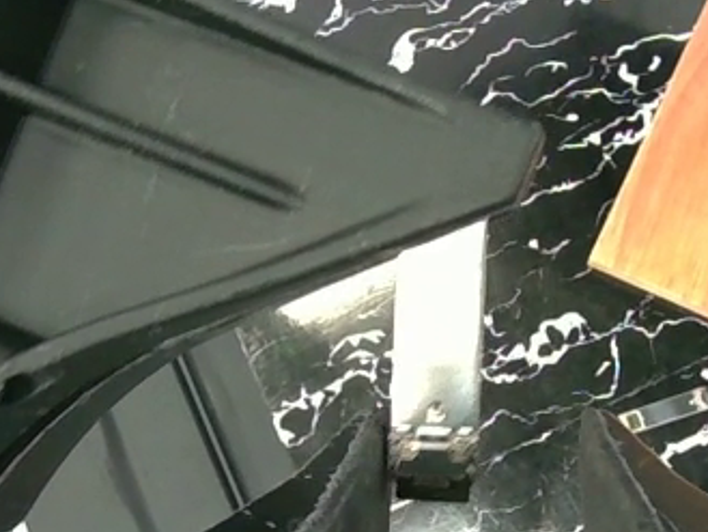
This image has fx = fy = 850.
Looking at the spot at pixel [478, 175] and the spot at pixel [513, 358], what sits nearer the lens is the spot at pixel [478, 175].
Looking at the spot at pixel [478, 309] and the spot at pixel [112, 474], what sits nearer the lens is the spot at pixel [478, 309].
Looking at the spot at pixel [498, 330] and the spot at pixel [91, 126], what sits nearer the lens is the spot at pixel [91, 126].
The image puts the spot at pixel [16, 302] at a depth of 0.13m.
In the real scene, the spot at pixel [478, 309] and the spot at pixel [16, 302] are separated by 0.07m, point to point.
The real-world distance between the spot at pixel [112, 474] and the spot at pixel [91, 126] is approximately 0.46m.
The distance from the spot at pixel [478, 175] to the spot at pixel [513, 358] is 0.41m.
